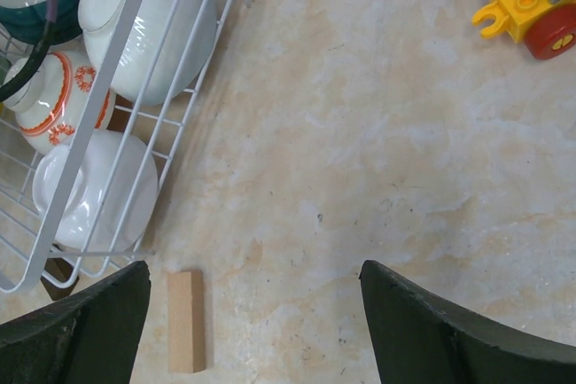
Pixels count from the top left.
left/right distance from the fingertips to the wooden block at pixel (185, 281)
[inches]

About 2.3 in left.

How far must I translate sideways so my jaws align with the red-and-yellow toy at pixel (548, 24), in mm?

About 152 mm right, I think.

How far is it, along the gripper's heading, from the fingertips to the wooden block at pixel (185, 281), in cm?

Around 7.3 cm to go.

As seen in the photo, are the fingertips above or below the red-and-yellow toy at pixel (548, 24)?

In the photo, the fingertips are below the red-and-yellow toy at pixel (548, 24).

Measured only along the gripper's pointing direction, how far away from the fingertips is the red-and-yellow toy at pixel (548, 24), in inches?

4.8 in forward.

